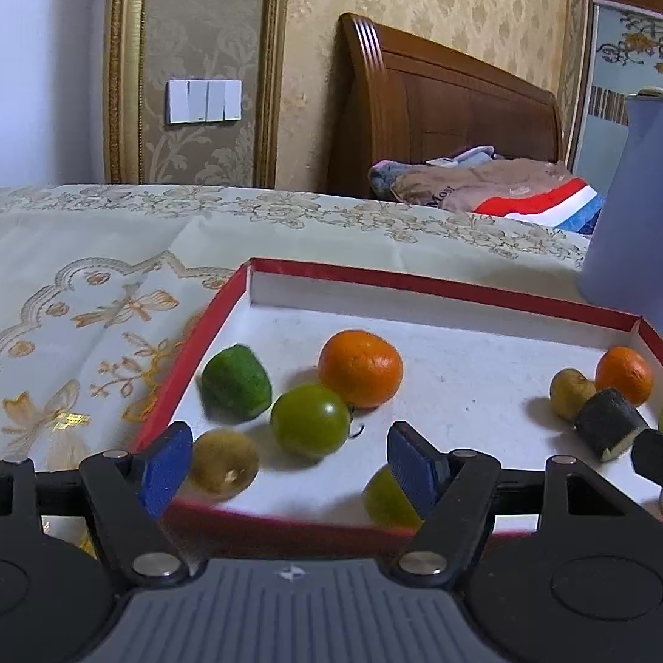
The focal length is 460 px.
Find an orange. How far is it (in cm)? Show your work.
Location: (360, 365)
Edge pixels: (327, 341), (394, 394)
Apparent size = sqrt((394 - 327)^2 + (394 - 341)^2) = 85 px
Physical size ≈ 4.4 cm
Depth = focal length * physical size / apparent size = 460 * 4.4 / 85 = 23.8 cm
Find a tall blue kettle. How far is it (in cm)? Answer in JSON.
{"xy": [644, 239], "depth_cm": 31.8}
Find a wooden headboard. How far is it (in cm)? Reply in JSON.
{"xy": [424, 99], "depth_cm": 123.2}
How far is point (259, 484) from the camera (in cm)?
18.8
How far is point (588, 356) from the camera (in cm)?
29.0
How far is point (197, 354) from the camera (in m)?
0.225
